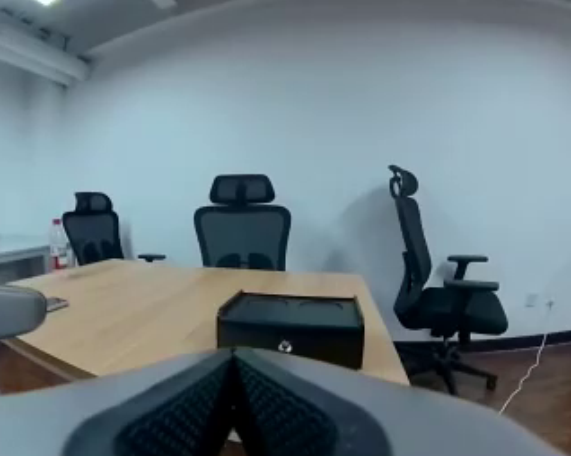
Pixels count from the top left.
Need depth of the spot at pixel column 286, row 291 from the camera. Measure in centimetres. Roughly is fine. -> 86 cm
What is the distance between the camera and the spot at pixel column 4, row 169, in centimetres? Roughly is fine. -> 195 cm
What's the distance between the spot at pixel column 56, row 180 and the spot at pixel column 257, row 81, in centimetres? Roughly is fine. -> 243 cm
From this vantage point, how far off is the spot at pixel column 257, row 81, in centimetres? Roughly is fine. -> 186 cm
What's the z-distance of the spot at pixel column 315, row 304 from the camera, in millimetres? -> 530 mm
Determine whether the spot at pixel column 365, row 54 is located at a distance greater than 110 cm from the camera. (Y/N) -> Y
